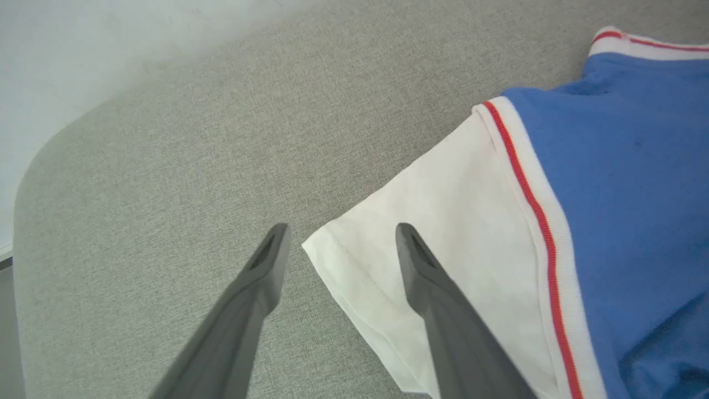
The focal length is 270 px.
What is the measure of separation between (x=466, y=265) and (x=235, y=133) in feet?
0.599

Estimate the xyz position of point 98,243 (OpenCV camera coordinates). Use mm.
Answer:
(-194, 24, 197)

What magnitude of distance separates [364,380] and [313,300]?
0.171 ft

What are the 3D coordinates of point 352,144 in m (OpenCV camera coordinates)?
(-0.002, -0.046, 0.183)

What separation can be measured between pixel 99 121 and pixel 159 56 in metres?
0.147

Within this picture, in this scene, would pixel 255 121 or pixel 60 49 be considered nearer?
pixel 255 121

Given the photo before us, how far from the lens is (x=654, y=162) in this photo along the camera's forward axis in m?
0.136

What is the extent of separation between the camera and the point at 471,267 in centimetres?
14.8

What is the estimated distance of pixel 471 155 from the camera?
0.161 metres

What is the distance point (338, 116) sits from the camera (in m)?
0.191

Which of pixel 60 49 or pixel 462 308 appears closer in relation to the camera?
pixel 462 308

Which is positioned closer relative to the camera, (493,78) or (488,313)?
(488,313)

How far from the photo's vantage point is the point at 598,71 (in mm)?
154

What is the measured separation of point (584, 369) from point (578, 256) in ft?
0.176

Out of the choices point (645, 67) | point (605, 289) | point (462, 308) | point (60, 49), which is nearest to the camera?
point (462, 308)

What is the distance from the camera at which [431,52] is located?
7.73 inches

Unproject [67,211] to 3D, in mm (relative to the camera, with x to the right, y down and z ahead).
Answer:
(-238, -1, 212)

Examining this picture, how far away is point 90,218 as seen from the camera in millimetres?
205

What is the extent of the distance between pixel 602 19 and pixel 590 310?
21.2cm

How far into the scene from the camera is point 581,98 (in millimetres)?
149

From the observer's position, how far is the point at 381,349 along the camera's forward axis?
0.473 feet

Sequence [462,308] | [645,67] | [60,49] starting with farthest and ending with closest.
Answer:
[60,49] > [645,67] > [462,308]

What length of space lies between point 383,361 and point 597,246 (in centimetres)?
12.5
